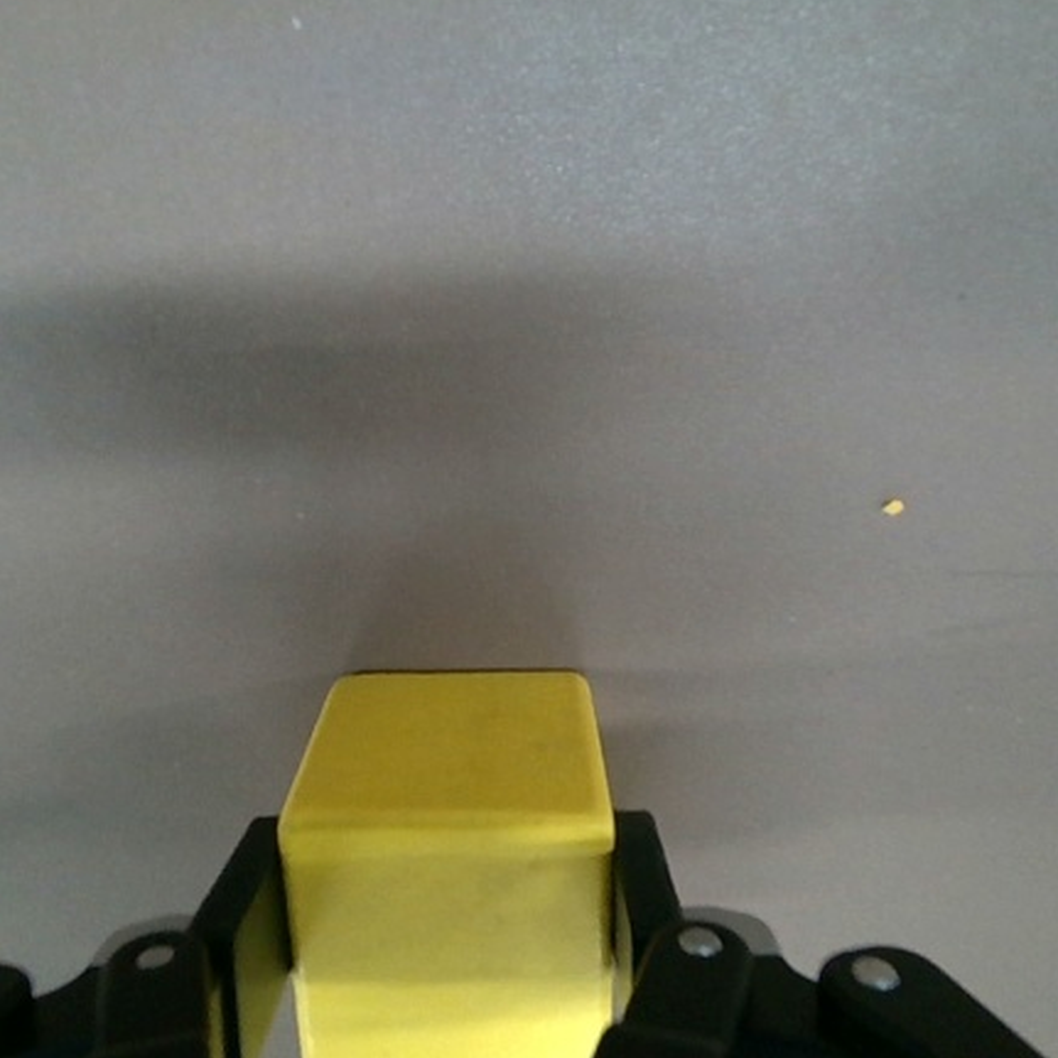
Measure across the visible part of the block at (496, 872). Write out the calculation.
Actual size ≈ 4.8 cm
Edge pixels: (286, 896), (613, 860)
Size in the image = √((613 - 286)² + (896 - 860)²) = 329 px
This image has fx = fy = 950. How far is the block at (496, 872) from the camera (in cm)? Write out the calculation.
Distance from the camera = focal length × actual size / size in the image = 950 × 4.8 / 329 = 13.9 cm
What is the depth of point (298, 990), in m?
0.143
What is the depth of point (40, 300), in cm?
16.2
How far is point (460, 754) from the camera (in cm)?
15.3
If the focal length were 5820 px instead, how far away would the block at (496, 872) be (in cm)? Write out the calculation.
Distance from the camera = focal length × actual size / size in the image = 5820 × 4.8 / 329 = 84.9 cm
